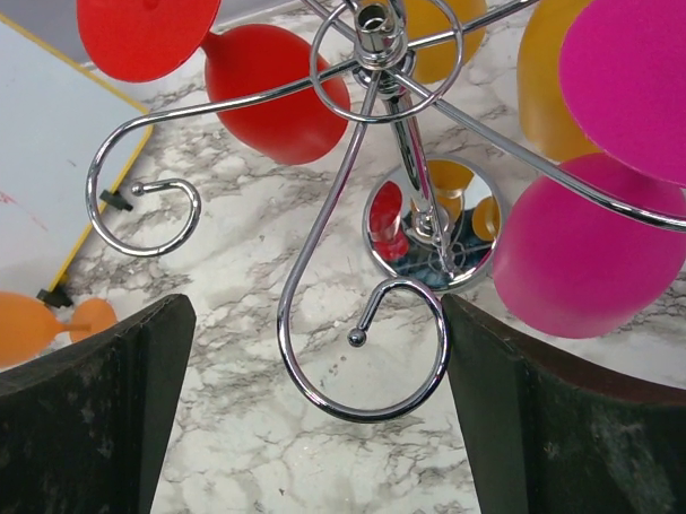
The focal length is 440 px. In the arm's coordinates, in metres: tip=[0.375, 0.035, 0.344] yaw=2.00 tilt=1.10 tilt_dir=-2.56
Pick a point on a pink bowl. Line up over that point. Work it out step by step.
Pink bowl: pixel (579, 268)
Where the gripper would land: (417, 326)
Gap right in the picture ≈ 0.097 m
Gap up in the picture ≈ 0.016 m
Picture right, in the arm's axes = (cos(yaw), sin(yaw)) = (cos(2.00), sin(2.00)) = (-0.416, 0.909)
Picture up, in the arm's axes = (-sin(yaw), cos(yaw)) = (-0.909, -0.416)
Move = gap right × picture right + gap up × picture up = 0.097 × (-0.416, 0.909) + 0.016 × (-0.909, -0.416) = (-0.055, 0.082) m
Target = tip + move = (0.375, 0.035) + (-0.055, 0.082) = (0.320, 0.117) m
Distance to move = √((-0.055)² + 0.082²) = 0.099 m
Already lined up (within 0.02 m)? 0.099 ≥ 0.02, so no
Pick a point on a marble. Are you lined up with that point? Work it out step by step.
Marble: pixel (252, 449)
Where the gripper would land: (417, 326)
Gap right in the picture ≈ -0.187 m
Gap up in the picture ≈ -0.130 m
Picture right, in the arm's axes = (cos(yaw), sin(yaw)) = (cos(2.00), sin(2.00)) = (-0.416, 0.909)
Picture up, in the arm's axes = (-sin(yaw), cos(yaw)) = (-0.909, -0.416)
Move = gap right × picture right + gap up × picture up = -0.187 × (-0.416, 0.909) + (-0.130) × (-0.909, -0.416) = (0.196, -0.116) m
Target = tip + move = (0.375, 0.035) + (0.196, -0.116) = (0.571, -0.081) m
Distance to move = √(0.196² + (-0.116)²) = 0.228 m
Lined up (within 0.02 m)? 0.228 ≥ 0.02, so no
